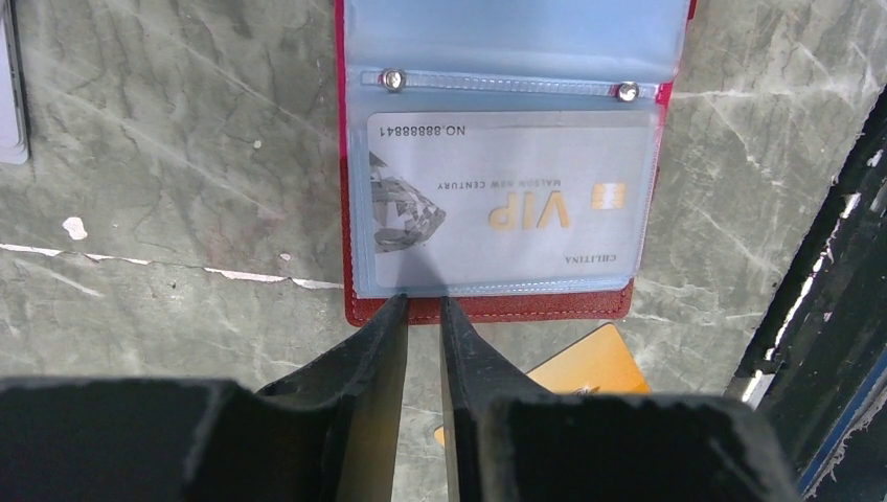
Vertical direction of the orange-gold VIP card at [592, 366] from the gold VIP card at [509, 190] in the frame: down
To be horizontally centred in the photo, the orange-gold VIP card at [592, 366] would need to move left.
